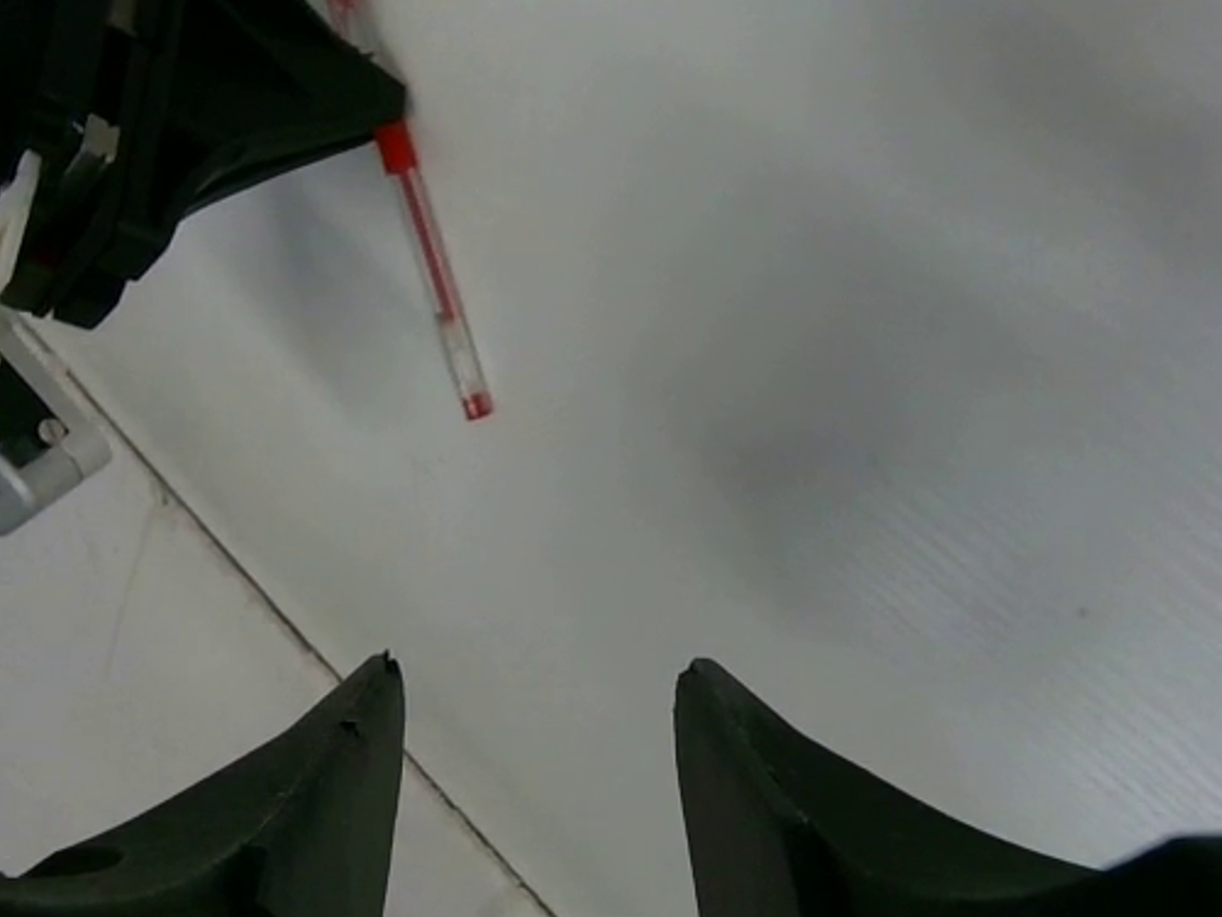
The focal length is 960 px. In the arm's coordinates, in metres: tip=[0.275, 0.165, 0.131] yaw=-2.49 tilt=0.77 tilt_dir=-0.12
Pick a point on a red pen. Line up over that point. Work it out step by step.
Red pen: pixel (347, 3)
Going straight down, the gripper lands at: (847, 467)
Error right in the image ~ -0.170 m
Error up in the image ~ 0.128 m
Image right, in the arm's axes = (cos(yaw), sin(yaw)) = (cos(-2.49), sin(-2.49)) = (-0.795, -0.606)
Image up, in the arm's axes = (-sin(yaw), cos(yaw)) = (0.606, -0.795)
Move = error right * image right + error up * image up = -0.170 * (-0.795, -0.606) + 0.128 * (0.606, -0.795) = (0.213, 0.001) m
Target = tip + move = (0.275, 0.165) + (0.213, 0.001) = (0.488, 0.166) m
Distance to move = sqrt(0.213**2 + 0.001**2) = 0.213 m
Lined up before moving (within 0.02 m)? 0.213 >= 0.02, so no
